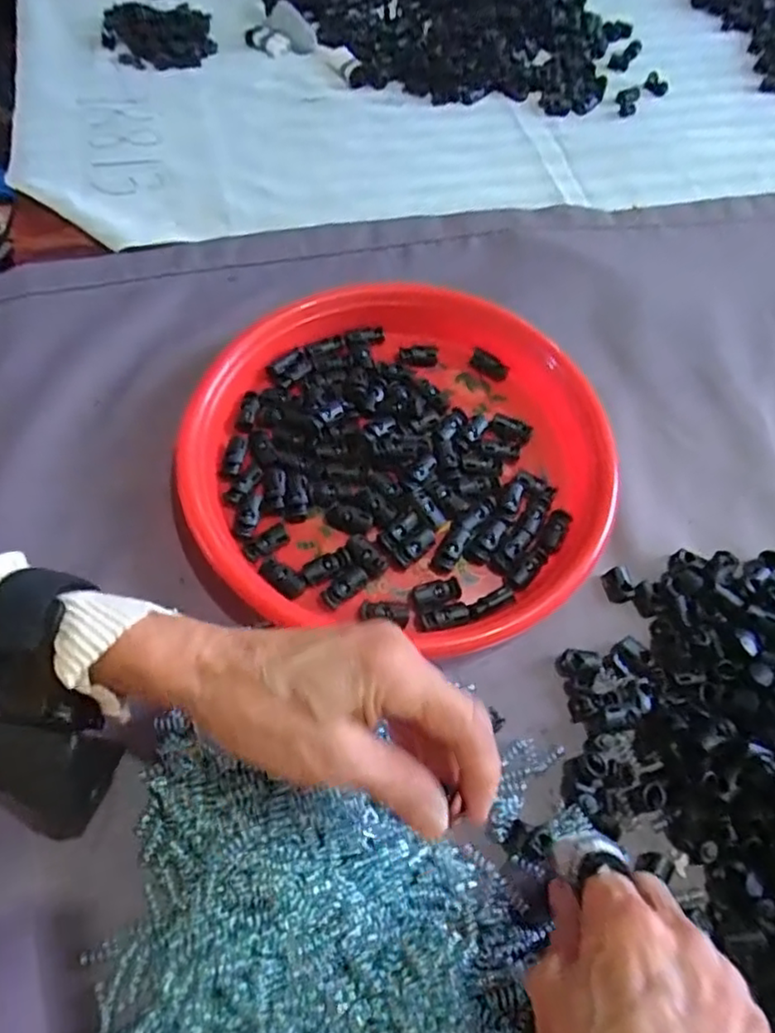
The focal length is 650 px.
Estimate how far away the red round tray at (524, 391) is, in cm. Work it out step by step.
Edge pixels: (174, 472), (617, 472)
True size ≈ 27.3 cm
Size in pixels = 617 - 174 = 443 px
Distance from the camera = focal length · true size / size in pixels = 650 · 27.3 / 443 = 40.1 cm
